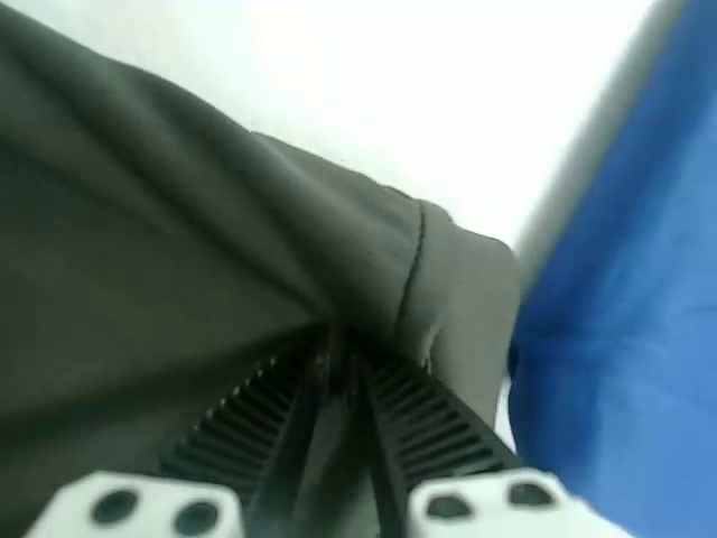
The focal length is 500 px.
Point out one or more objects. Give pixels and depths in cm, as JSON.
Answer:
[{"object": "blue shirt", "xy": [627, 291], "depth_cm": 10.8}]

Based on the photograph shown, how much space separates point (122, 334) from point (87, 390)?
0.016 meters

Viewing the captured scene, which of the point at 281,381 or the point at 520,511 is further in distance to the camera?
the point at 281,381

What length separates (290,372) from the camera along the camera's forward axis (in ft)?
0.363

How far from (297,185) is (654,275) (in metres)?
0.079

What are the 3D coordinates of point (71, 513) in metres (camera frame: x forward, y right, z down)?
(0.068, -0.040, 0.033)

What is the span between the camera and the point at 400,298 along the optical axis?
11.8 centimetres

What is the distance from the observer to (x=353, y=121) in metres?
0.122

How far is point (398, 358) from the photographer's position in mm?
116

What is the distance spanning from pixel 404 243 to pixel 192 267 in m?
0.050

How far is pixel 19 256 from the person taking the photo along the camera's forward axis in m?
0.111

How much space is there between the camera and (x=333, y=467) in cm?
12.6

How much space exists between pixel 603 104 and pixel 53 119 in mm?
128

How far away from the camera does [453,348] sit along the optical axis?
4.84 inches

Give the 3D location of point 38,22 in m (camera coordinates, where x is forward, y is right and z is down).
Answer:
(0.106, -0.070, -0.052)

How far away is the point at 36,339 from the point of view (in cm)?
11.4

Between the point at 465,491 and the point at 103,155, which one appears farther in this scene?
the point at 103,155
